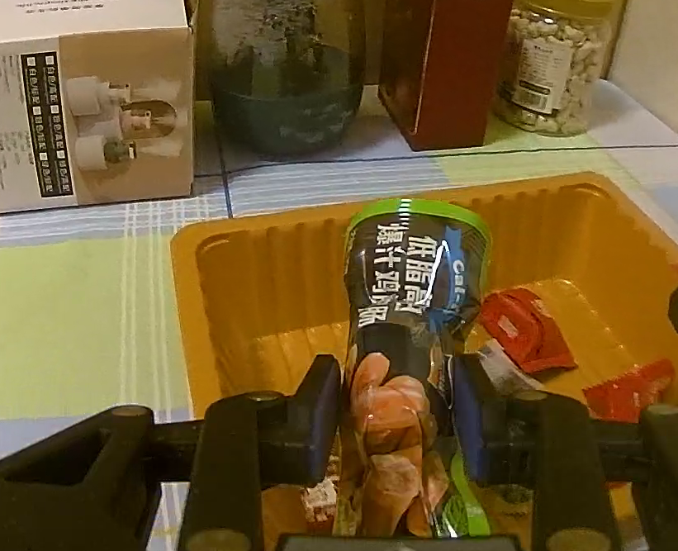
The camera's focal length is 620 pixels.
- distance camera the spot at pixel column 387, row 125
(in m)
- 0.540 metres
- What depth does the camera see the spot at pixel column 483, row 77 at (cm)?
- 47.2 centimetres
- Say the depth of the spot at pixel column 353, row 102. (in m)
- 0.483 metres
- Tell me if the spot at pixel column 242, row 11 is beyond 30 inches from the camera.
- No
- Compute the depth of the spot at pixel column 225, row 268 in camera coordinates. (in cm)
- 32.0 centimetres
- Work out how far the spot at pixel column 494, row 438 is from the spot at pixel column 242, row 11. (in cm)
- 38.6 centimetres
